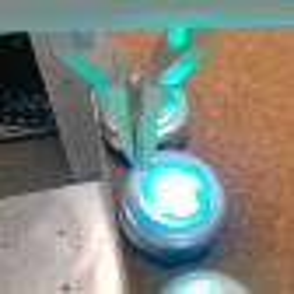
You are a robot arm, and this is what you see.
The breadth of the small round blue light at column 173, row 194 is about 4.0 centimeters.
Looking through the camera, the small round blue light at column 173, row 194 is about 21.9 centimeters away.
